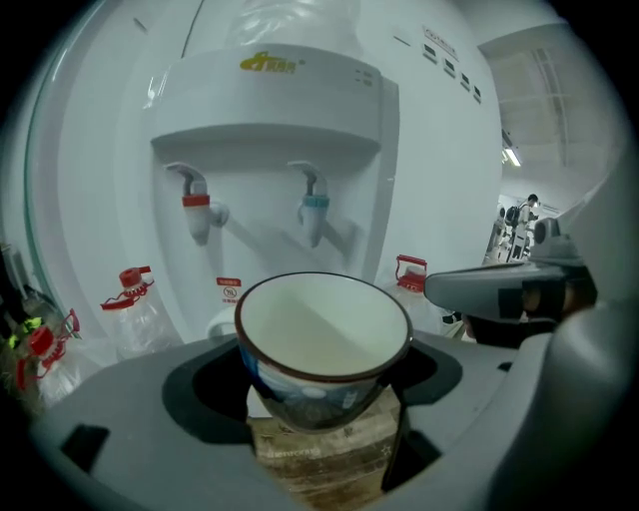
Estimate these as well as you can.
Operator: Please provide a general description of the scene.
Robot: The photo is a wide-angle view past grey gripper parts towards a white water dispenser with two taps. An open cup with a dark rim is in front of the dispenser, and clear plastic bottles with red caps stand nearby. A bright indoor space with a ceiling light is visible in the background on the right.
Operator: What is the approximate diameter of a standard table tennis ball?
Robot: A standard table tennis ball is approximately 40 millimetres in diameter.
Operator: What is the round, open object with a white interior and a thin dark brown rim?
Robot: It is a cup.
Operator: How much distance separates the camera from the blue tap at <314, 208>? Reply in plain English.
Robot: The depth of the blue tap at <314, 208> is 12.6 cm.
